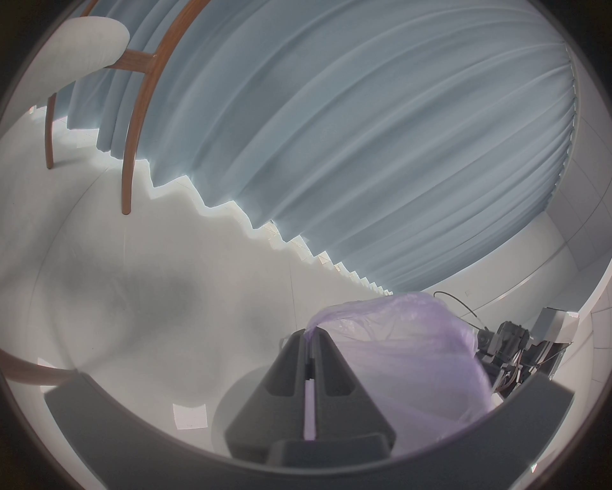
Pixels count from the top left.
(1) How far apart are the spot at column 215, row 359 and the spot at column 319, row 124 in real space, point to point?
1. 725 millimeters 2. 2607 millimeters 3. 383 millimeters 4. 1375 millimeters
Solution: 1
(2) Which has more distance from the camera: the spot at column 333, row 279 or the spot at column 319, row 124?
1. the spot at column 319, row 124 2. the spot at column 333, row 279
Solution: 2
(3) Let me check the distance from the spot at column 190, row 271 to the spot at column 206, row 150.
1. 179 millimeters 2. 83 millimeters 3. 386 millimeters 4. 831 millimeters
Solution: 3
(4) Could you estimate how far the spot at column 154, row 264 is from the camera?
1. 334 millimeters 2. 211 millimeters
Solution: 1
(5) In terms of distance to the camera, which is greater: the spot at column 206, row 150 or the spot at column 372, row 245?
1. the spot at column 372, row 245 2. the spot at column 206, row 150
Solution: 1
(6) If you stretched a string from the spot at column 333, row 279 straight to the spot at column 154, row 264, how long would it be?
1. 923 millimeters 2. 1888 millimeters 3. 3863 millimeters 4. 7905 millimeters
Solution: 1
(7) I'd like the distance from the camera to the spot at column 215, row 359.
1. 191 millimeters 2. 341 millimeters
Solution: 2
